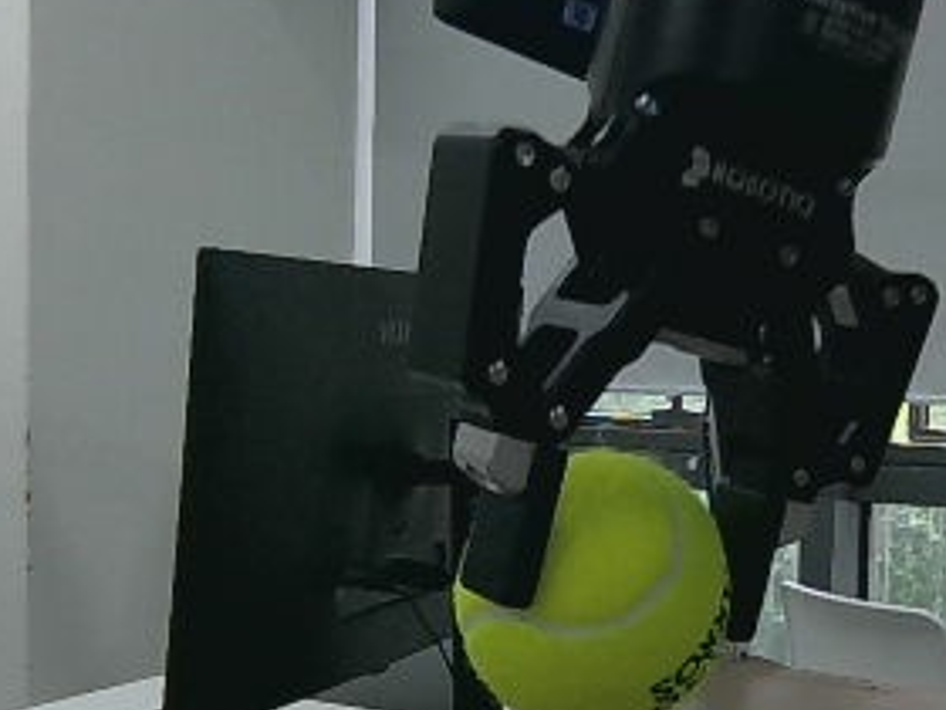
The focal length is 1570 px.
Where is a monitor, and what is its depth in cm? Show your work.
Location: (319, 505)
Edge pixels: (305, 694), (338, 266)
Apparent size = sqrt((338 - 305)^2 + (694 - 266)^2) = 429 px
Real size: about 30.7 cm
Depth = focal length * real size / apparent size = 1570 * 30.7 / 429 = 112.4 cm
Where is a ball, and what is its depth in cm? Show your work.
Location: (619, 633)
Edge pixels: (516, 707), (698, 498)
Apparent size = sqrt((698 - 516)^2 + (707 - 498)^2) = 277 px
Real size: about 6.1 cm
Depth = focal length * real size / apparent size = 1570 * 6.1 / 277 = 34.6 cm
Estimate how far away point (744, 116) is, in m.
0.346
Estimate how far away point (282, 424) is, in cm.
106.0
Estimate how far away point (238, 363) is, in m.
1.007
